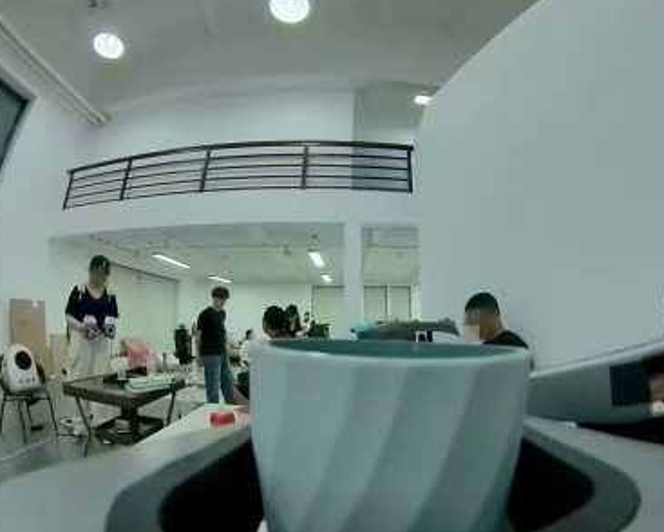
point [458, 323] camera range - 2.10 meters
camera range to point [344, 113] - 4.28 meters
less depth (point [456, 225] vs point [391, 518]) - Point [391, 518]
depth at point [565, 332] - 0.92 meters
point [469, 324] distance to camera - 1.36 meters
point [355, 58] camera distance - 3.93 meters
Euclidean distance point [469, 324] to point [344, 113] - 4.14 meters
